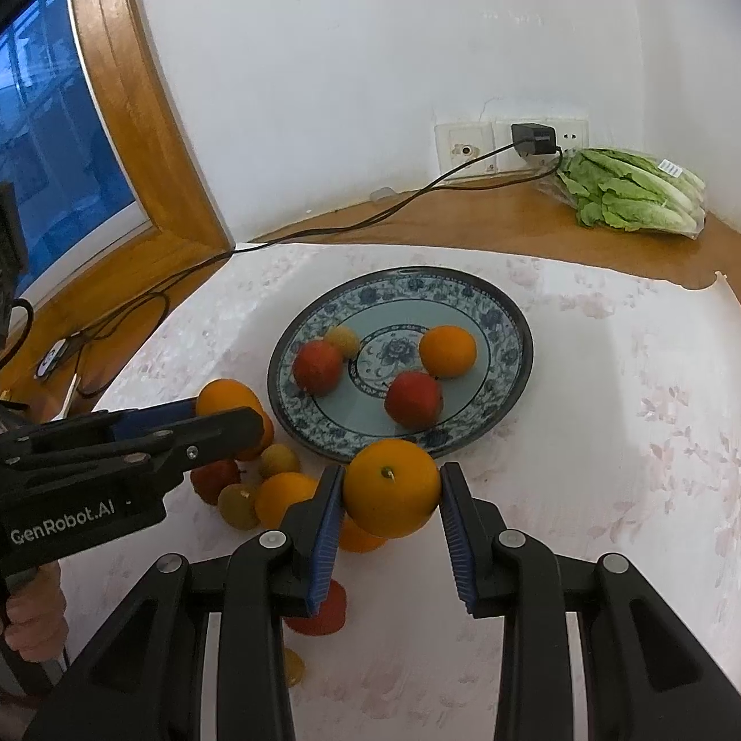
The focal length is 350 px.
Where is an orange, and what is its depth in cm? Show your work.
Pixel: (392, 484)
Endpoints: (350, 463), (431, 513)
Apparent span = √((431 − 350)² + (513 − 463)²) = 95 px
Actual span ≈ 2.9 cm
Depth = focal length × actual span / apparent span = 350 × 2.9 / 95 = 10.7 cm
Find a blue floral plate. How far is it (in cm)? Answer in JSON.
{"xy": [389, 307], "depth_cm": 27.2}
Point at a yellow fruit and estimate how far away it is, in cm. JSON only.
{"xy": [278, 459], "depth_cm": 18.5}
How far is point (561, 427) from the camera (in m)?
0.18
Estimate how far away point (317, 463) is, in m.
0.20
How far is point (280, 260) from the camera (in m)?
0.39
